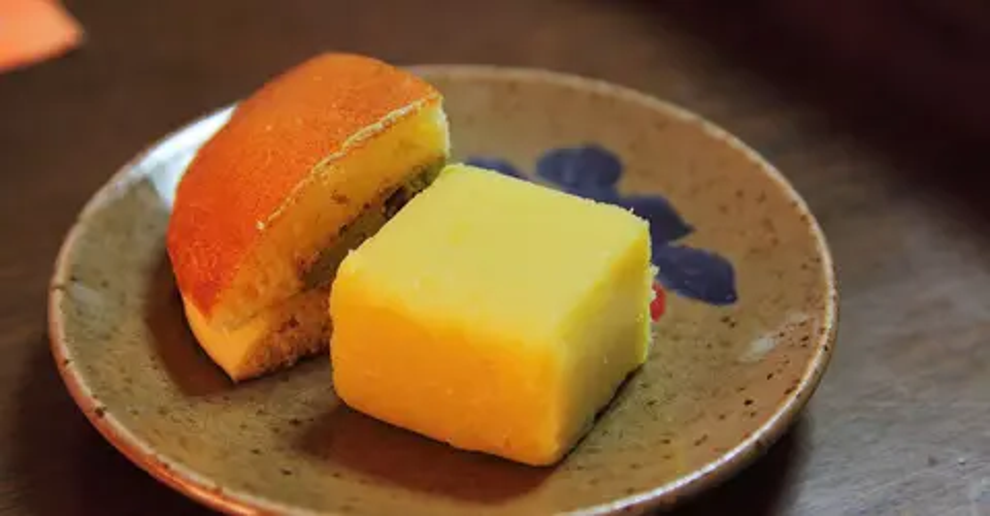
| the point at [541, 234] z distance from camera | 335 mm |
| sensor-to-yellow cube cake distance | 317 mm |
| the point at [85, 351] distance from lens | 342 mm |
